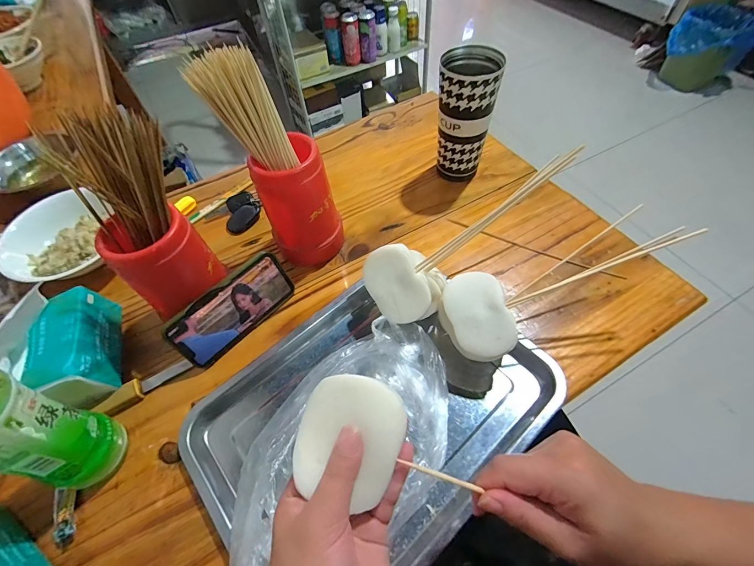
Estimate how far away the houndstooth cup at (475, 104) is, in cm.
51.1
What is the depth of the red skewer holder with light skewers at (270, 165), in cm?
40.4
